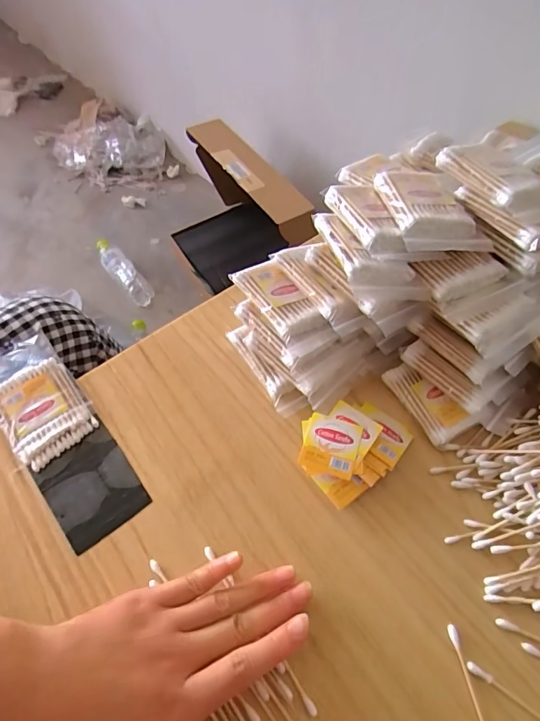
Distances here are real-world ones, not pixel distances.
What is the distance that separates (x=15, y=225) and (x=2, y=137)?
465mm

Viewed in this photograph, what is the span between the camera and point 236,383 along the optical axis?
379 millimetres

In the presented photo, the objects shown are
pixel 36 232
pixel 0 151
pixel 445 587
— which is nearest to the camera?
pixel 445 587

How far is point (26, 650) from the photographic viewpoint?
22.0cm

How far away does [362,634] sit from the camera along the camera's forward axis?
279mm

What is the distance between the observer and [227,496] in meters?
0.33

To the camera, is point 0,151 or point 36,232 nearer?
point 36,232

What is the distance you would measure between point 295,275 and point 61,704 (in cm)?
29.4

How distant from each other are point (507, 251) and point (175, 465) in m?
0.29

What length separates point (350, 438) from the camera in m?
0.33

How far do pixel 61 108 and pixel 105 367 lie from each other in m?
1.49

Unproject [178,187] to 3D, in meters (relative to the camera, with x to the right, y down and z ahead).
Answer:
(-0.273, -0.512, 1.301)

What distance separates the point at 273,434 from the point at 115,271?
0.88 metres

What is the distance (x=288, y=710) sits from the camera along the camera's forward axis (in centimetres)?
25.7

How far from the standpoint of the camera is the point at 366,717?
0.837ft

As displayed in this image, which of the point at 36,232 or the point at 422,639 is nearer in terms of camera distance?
the point at 422,639

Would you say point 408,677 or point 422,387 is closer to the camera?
point 408,677

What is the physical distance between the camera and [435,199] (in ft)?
1.06

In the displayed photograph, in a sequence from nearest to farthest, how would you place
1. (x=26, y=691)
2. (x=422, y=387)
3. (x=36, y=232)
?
(x=26, y=691) < (x=422, y=387) < (x=36, y=232)

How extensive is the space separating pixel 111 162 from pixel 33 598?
1.32 metres

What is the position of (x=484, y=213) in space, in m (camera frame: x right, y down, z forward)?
(0.156, -0.106, 0.318)

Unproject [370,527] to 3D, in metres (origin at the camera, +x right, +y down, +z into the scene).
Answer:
(0.072, 0.120, 0.314)

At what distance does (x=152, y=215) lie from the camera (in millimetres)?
1243
